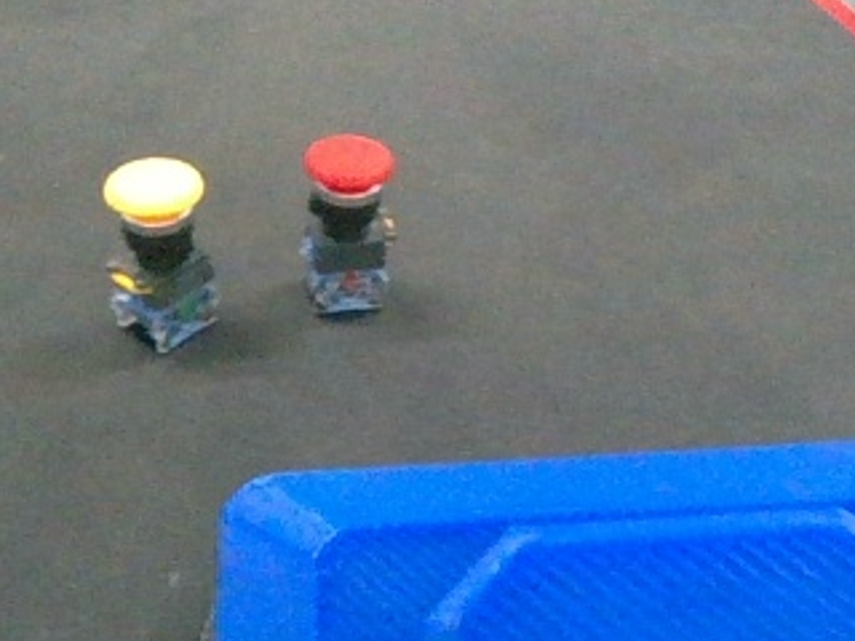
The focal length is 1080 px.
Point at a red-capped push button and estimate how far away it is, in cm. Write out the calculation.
Location: (348, 217)
Edge pixels: (348, 134), (348, 316)
Size in the image = 316 - 134 = 182 px
Physical size ≈ 8.4 cm
Depth = focal length × physical size / size in the image = 1080 × 8.4 / 182 = 49.8 cm
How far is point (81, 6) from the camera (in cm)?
76.6
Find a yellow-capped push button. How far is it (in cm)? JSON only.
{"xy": [158, 249], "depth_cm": 44.2}
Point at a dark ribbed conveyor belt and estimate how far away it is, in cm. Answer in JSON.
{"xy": [693, 129], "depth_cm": 69.5}
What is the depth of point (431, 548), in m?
0.067
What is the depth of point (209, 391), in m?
0.454
